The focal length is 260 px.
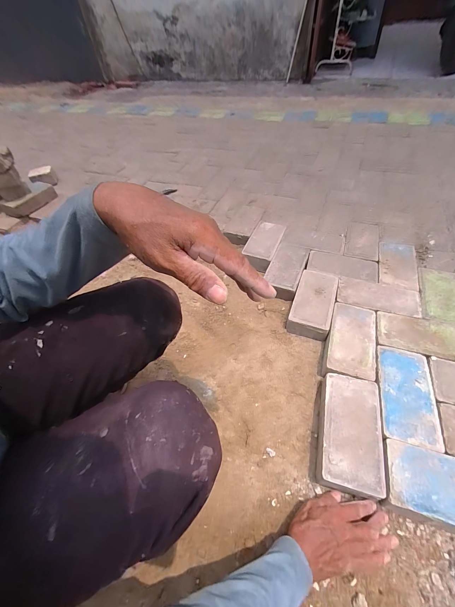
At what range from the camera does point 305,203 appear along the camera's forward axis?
1.06 m

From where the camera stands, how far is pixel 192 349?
0.69 m

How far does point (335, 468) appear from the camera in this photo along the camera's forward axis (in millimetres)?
456

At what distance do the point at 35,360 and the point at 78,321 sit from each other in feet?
0.24

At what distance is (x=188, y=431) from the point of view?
8.94 inches

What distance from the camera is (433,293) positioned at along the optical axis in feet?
2.35

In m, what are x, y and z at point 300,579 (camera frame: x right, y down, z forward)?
(0.100, 0.377, 0.350)

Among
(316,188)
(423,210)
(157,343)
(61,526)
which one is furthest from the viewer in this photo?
(316,188)

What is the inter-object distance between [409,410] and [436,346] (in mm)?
191

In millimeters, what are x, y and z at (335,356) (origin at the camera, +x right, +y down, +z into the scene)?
(251, 124, 597)

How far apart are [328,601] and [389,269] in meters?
0.77

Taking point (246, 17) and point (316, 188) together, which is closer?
point (316, 188)

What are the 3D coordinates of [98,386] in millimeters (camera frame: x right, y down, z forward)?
(-179, 115, 356)

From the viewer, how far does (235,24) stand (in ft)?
6.63

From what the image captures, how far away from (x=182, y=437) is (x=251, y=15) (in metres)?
2.95

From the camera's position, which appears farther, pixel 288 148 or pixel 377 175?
pixel 288 148

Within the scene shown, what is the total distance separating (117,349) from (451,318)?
787mm

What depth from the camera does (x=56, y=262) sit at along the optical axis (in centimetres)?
26.4

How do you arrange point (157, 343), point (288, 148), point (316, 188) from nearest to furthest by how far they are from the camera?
point (157, 343)
point (316, 188)
point (288, 148)

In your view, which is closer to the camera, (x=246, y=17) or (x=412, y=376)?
(x=412, y=376)

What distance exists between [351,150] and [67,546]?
1714mm

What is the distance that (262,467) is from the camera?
514 mm

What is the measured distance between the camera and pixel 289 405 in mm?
591
